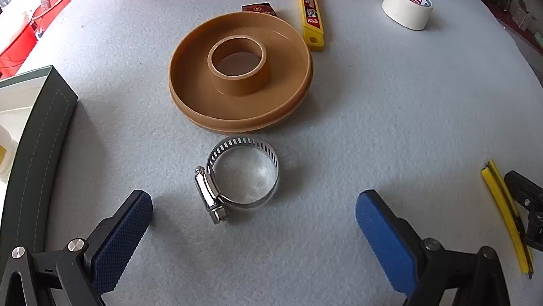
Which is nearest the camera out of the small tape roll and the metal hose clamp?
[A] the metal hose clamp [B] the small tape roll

A

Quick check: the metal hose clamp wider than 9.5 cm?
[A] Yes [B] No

B

